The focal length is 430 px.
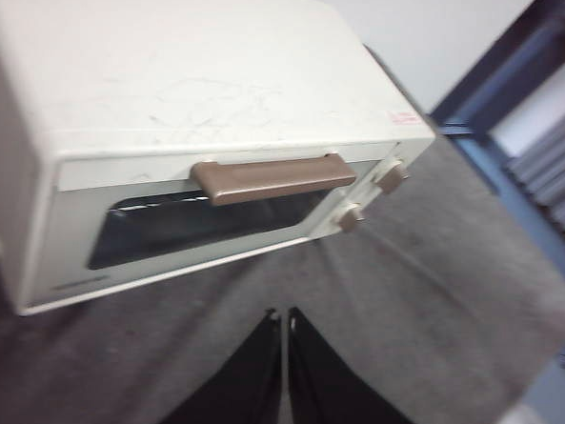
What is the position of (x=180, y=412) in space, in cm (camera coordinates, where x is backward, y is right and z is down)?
(-7.3, -1.7, 3.4)

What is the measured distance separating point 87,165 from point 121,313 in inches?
8.05

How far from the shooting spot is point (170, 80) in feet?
0.889

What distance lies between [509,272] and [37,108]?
0.784 metres

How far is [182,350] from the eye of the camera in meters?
0.387

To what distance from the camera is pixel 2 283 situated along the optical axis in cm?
34.8

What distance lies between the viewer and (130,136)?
227mm

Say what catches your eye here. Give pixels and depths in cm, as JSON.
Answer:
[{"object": "oven", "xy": [203, 131], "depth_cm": 25.8}]

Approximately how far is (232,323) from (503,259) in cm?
58.0

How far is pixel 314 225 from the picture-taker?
1.605ft

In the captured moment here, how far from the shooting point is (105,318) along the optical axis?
1.220 ft

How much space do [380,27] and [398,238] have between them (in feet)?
2.212

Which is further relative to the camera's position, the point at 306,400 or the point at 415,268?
the point at 415,268

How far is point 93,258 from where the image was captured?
0.303m

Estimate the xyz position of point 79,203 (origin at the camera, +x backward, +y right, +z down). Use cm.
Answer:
(-24.1, -11.2, -0.5)

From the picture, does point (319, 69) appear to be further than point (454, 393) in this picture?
No

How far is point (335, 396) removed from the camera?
75mm

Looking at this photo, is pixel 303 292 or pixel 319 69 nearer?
pixel 319 69
